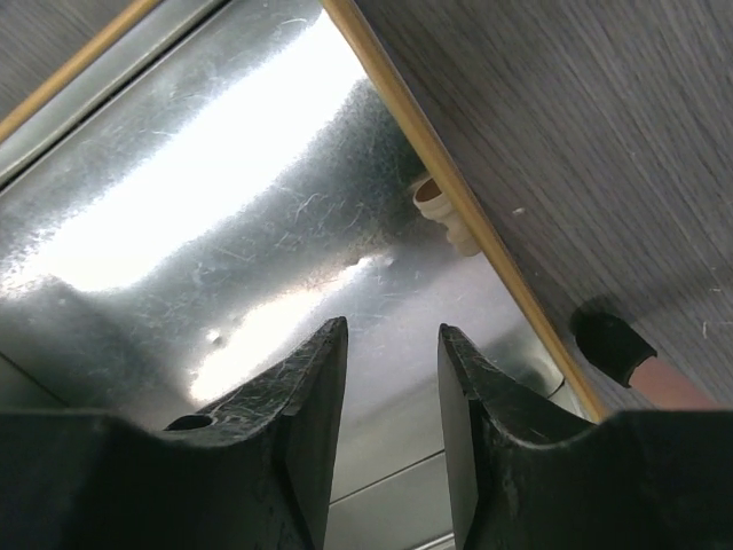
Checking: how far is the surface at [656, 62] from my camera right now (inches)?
About 5.8 inches.
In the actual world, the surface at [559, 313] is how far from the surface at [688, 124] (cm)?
I get 7.9 centimetres.
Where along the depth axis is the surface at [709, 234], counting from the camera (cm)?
Its depth is about 17.1 centimetres.
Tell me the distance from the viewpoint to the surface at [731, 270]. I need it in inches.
Roughly 7.0 inches from the viewpoint.
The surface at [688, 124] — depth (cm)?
15.4 centimetres, roughly.
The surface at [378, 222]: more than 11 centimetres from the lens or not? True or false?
True.
